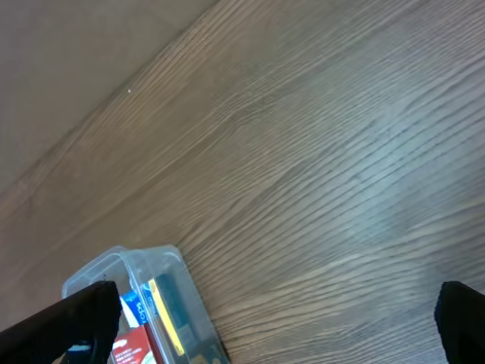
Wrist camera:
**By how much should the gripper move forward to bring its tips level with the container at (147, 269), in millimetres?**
264 mm.

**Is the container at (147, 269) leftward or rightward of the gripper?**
Left.

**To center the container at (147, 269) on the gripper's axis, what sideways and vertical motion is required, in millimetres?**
163 mm left, 212 mm down.

